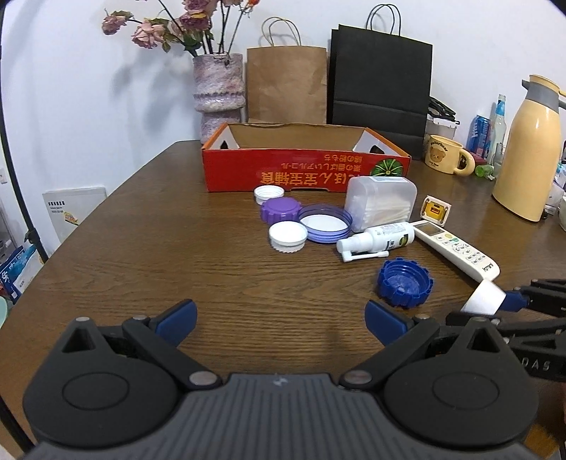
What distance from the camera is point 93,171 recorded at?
2.573 ft

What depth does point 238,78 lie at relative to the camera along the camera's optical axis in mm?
558

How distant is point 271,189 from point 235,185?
0.062 meters

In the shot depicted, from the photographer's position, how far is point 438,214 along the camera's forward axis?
0.319 meters

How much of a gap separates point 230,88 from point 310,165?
34.0 cm

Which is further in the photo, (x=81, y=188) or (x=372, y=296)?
(x=81, y=188)

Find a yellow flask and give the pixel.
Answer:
(531,152)

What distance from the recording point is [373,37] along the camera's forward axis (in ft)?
1.556

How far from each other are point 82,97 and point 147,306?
0.886 metres

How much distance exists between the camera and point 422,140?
59.7 cm

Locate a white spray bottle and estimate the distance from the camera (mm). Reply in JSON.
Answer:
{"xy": [379, 239], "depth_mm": 270}

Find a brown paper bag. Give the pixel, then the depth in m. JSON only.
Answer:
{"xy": [287, 85], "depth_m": 0.590}

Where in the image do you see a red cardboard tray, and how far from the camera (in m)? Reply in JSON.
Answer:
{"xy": [304, 170], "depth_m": 0.390}

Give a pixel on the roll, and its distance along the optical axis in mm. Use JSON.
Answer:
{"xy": [483, 297], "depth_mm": 157}

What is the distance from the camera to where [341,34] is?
47.7 centimetres

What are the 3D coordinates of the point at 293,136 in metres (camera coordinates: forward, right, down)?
(0.576, 0.027, -0.229)

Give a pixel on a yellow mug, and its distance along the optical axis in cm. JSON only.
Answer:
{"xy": [446, 154], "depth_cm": 53.6}

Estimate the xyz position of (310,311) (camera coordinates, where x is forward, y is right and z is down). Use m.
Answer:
(0.219, 0.024, 0.065)

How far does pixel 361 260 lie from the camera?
0.904 feet

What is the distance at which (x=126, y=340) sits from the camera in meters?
0.079

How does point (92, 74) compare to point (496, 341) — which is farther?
point (92, 74)

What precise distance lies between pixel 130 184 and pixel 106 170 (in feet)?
1.650
